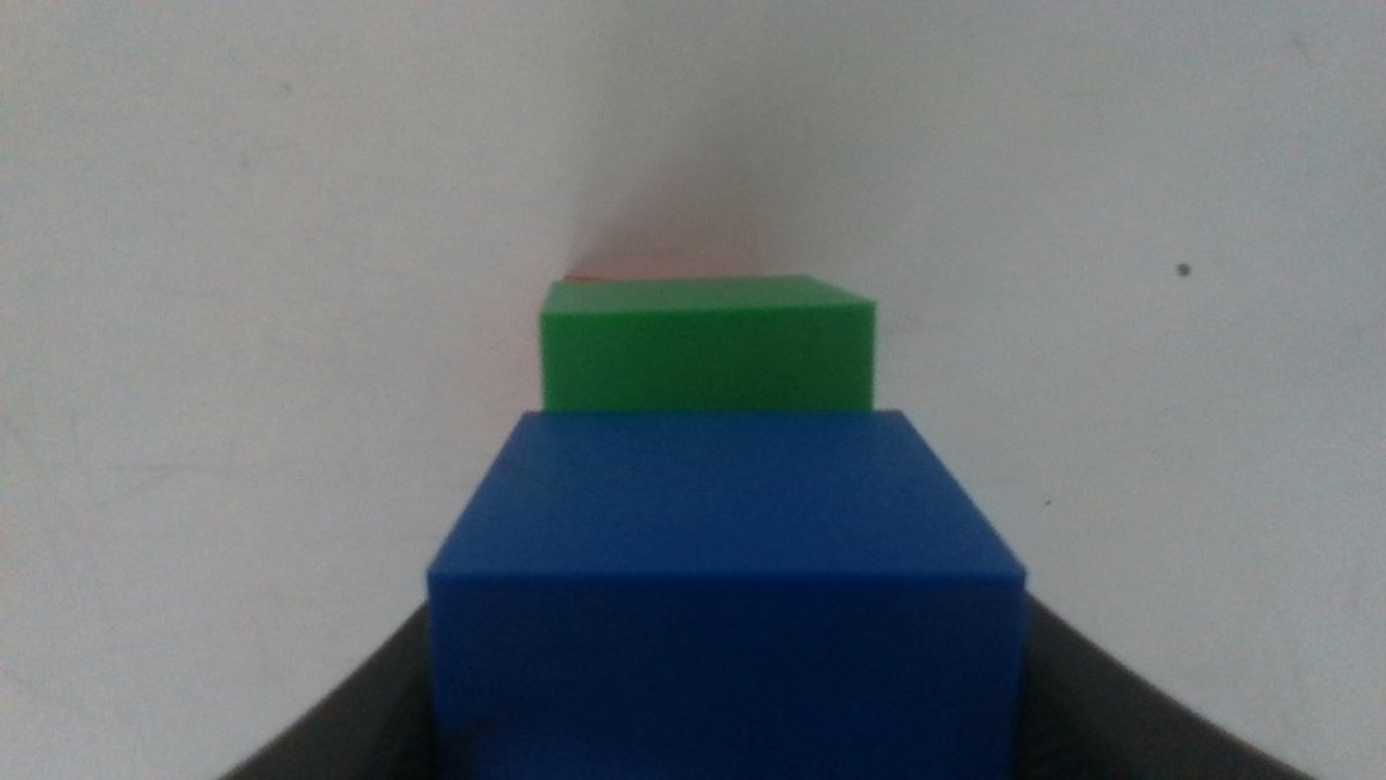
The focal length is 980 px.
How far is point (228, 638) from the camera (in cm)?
24.7
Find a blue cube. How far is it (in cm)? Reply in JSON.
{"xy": [726, 575], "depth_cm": 9.9}
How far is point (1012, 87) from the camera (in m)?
0.24
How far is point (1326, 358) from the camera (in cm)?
26.4
